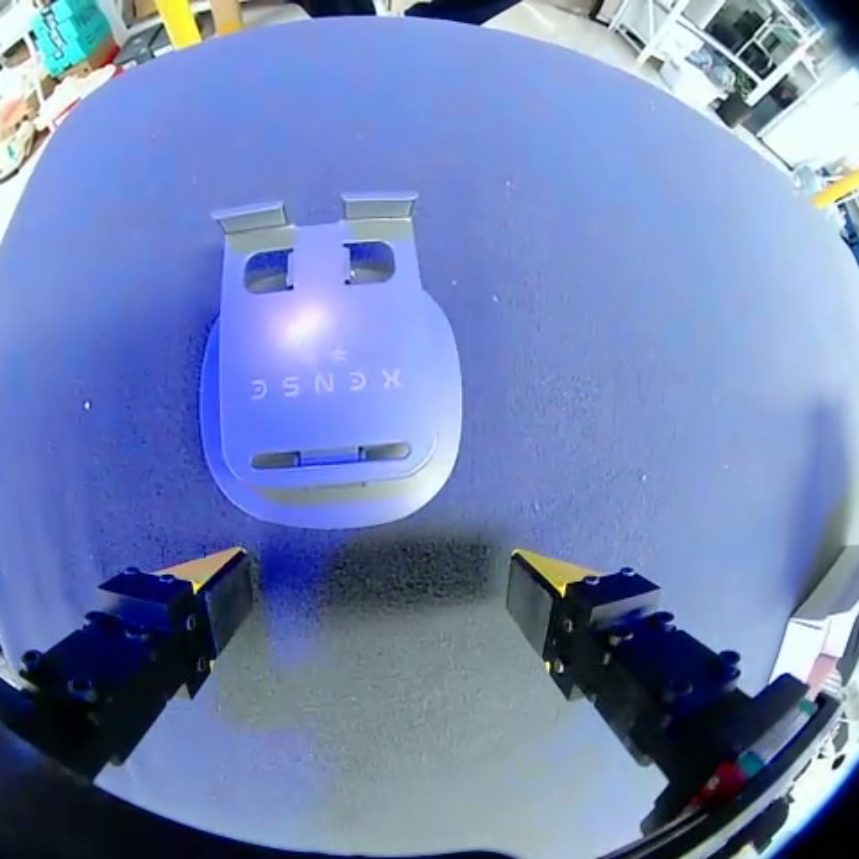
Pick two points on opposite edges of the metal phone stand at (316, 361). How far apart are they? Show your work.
True size ≈ 8.3 cm
Edges: (204, 361), (459, 361)
Size in the image = 459 - 204 = 255 px
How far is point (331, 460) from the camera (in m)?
0.10
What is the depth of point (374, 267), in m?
0.11
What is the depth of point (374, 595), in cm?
11.2
